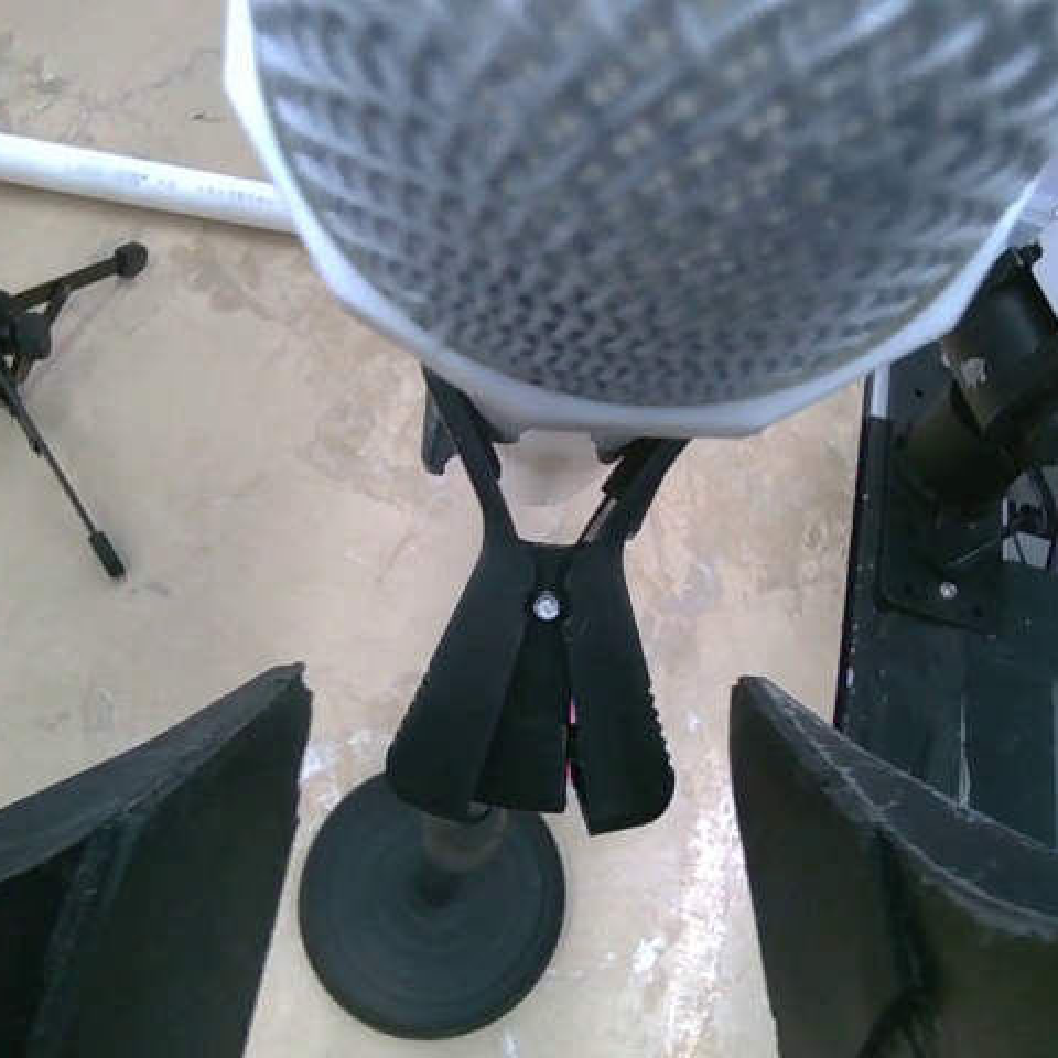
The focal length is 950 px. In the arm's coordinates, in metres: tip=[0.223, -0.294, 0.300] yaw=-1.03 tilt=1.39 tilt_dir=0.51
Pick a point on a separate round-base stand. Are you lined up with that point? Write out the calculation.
Separate round-base stand: pixel (428, 902)
Spot straight below the gripper: (438, 944)
Offset right in the picture ≈ -0.006 m
Offset up in the picture ≈ 0.015 m
Picture right, in the arm's axes = (cos(yaw), sin(yaw)) = (cos(-1.03), sin(-1.03)) = (0.515, -0.857)
Picture up, in the arm's axes = (-sin(yaw), cos(yaw)) = (0.857, 0.515)
Move = offset right * picture right + offset up * picture up = -0.006 * (0.515, -0.857) + 0.015 * (0.857, 0.515) = (0.010, 0.013) m
New position = tip + move = (0.223, -0.294) + (0.010, 0.013) = (0.233, -0.281) m
Distance to move = sqrt(0.010^2 + 0.013^2) = 0.016 m
Lined up (within 0.02 m)? 0.016 < 0.02, so yes
